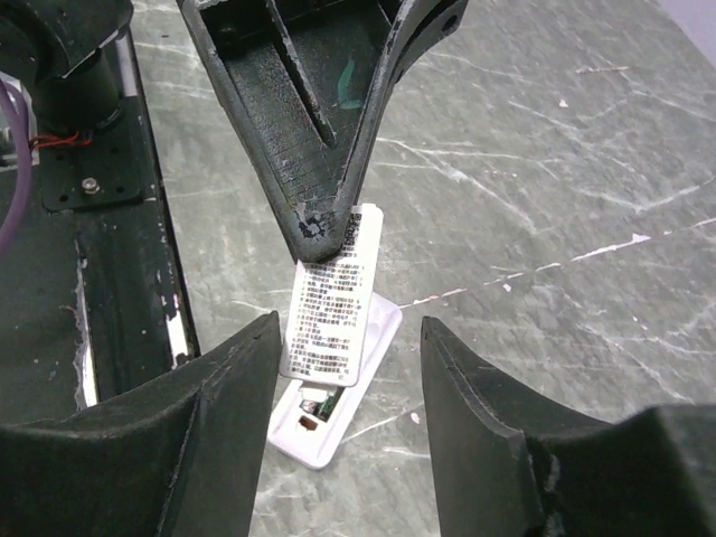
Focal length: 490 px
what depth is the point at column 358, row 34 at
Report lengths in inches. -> Approx. 6.1 in
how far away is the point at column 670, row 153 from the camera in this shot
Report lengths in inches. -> Approx. 21.1 in
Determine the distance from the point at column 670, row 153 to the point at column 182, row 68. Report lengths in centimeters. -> Approx. 53.0 cm
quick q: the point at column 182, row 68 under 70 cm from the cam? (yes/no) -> Yes
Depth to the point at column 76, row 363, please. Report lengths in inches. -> Approx. 12.8 in
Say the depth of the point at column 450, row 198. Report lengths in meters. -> Approx. 0.450 m
